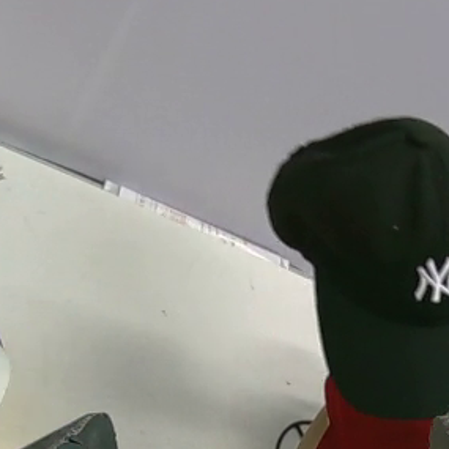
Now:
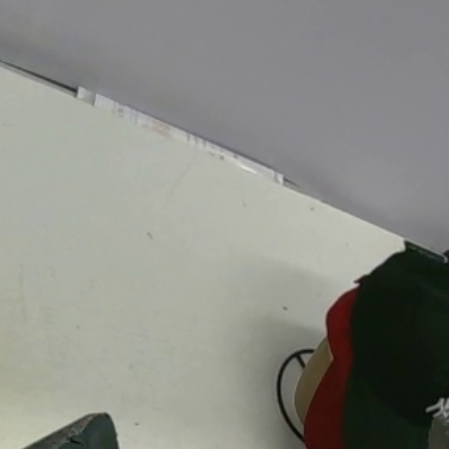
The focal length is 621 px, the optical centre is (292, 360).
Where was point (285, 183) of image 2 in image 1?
[291, 268]
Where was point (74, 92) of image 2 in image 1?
[102, 184]
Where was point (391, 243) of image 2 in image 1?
hidden
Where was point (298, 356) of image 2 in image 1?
[297, 427]
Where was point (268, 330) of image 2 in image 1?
[272, 403]
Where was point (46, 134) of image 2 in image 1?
[75, 221]
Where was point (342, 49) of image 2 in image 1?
hidden
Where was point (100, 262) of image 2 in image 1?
[117, 335]
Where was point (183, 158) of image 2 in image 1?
[197, 244]
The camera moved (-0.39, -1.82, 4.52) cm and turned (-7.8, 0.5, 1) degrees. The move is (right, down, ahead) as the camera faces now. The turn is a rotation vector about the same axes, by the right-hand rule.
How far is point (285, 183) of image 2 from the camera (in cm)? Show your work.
Same point in image 1: (291, 268)
Lens distortion: small
Without the rotation = (291, 268) rotated by (7.8, -0.5, -1) degrees = (283, 179)
Disparity in y = 179 - 183 = -4 px, too small to triangulate
Depth: about 97.5 cm
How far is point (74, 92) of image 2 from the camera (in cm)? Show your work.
Same point in image 1: (102, 184)
Lens distortion: small
Without the rotation = (102, 184) rotated by (7.8, -0.5, -1) degrees = (82, 91)
Disparity in x = 82 - 74 = 8 px, too small to triangulate
Depth: about 79.3 cm
